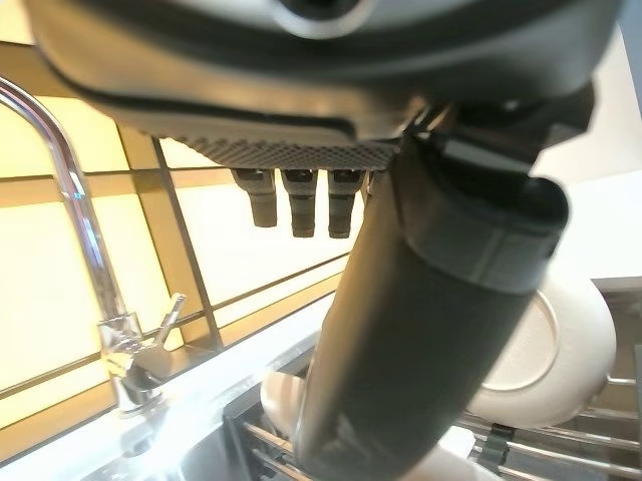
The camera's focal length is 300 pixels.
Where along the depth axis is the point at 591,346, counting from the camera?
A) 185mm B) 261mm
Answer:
B) 261mm
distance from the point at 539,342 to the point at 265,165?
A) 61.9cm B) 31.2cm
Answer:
B) 31.2cm
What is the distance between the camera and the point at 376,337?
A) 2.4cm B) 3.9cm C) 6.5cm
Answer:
C) 6.5cm
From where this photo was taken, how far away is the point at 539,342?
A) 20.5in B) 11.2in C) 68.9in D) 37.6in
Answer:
B) 11.2in
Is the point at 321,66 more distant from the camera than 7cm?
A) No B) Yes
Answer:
A) No
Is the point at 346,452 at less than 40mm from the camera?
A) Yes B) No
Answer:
B) No
